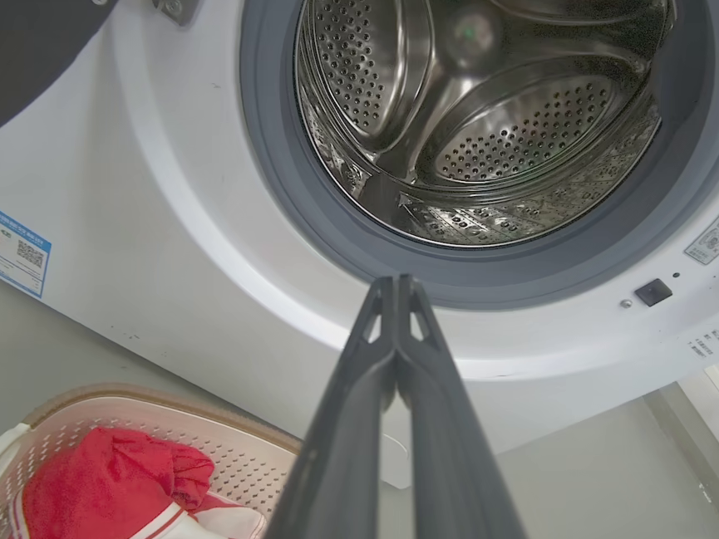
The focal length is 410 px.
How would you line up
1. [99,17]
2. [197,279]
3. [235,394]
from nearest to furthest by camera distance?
[99,17] < [197,279] < [235,394]

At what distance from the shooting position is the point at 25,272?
46.4cm

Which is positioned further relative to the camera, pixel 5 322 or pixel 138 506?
pixel 5 322

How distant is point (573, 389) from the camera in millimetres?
385

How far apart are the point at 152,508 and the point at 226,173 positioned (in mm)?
289

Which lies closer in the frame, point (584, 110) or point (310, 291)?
point (310, 291)

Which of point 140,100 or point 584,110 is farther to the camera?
point 584,110

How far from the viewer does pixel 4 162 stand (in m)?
0.367

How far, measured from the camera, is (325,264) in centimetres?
38.5

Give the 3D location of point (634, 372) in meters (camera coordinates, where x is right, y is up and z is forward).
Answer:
(0.259, -0.098, 0.358)

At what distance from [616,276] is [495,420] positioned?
0.213 meters

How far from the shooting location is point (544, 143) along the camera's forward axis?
25.47 inches

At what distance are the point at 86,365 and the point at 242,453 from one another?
0.224m

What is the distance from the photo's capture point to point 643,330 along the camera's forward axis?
1.116 feet

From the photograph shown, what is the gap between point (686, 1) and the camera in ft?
0.711

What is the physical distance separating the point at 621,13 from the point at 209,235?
580 millimetres

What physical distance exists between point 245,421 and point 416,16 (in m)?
0.567

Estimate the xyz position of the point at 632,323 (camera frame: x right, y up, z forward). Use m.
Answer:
(0.245, -0.049, 0.343)

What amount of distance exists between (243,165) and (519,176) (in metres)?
0.519

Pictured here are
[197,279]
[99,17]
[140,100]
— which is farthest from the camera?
[197,279]

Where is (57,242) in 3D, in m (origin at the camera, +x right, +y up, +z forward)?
(-0.289, 0.026, 0.418)

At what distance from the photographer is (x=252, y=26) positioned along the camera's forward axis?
270 mm

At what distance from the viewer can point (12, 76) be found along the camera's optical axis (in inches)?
9.11
